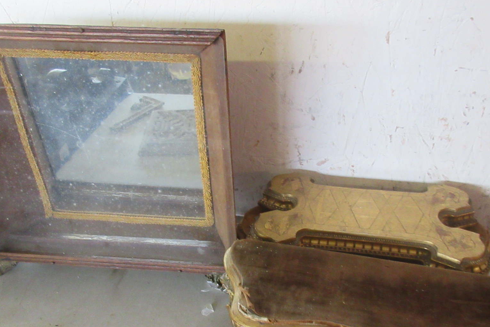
Give me the depth of the brown velvet cushion top at (x=402, y=300). (in metres) Tell me briefly.
It's 0.654 m away.
Before I pick it up, is the mirror glass wider than 0.58 m? Reply YES or NO.
NO
How far is the mirror glass at (x=116, y=133) located from the brown velvet cushion top at (x=402, y=300)? (in metres) Tell me briefly.
0.431 m
